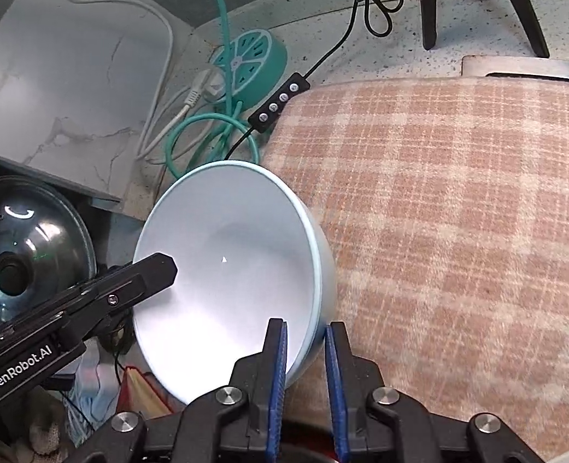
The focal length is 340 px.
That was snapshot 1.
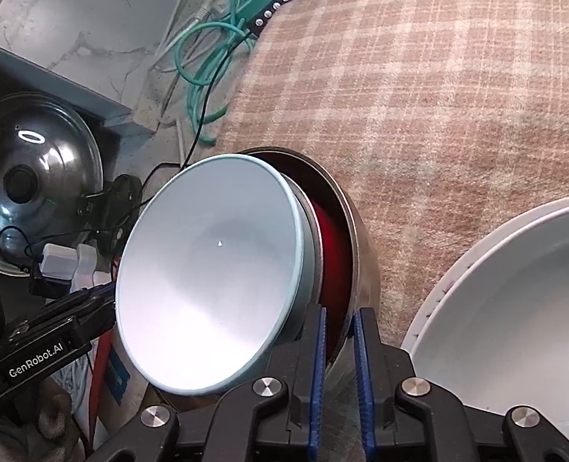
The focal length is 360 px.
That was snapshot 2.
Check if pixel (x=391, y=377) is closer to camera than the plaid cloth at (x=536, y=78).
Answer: Yep.
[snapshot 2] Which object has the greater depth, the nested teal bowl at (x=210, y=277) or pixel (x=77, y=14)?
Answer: Pixel (x=77, y=14).
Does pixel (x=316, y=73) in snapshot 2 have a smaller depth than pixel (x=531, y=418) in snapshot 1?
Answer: Nope.
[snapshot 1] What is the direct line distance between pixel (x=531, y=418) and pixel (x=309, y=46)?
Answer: ~405 millimeters.
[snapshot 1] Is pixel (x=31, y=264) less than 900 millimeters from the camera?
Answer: Yep.
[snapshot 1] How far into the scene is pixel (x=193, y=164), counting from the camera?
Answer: ~414 millimeters.
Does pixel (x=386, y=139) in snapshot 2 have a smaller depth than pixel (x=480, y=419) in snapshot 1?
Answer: Nope.
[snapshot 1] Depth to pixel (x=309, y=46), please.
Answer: ~352 millimeters.
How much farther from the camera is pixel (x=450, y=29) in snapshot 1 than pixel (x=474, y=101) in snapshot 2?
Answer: 61 millimeters.
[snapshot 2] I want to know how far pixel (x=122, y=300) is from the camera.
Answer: ~163 millimeters.
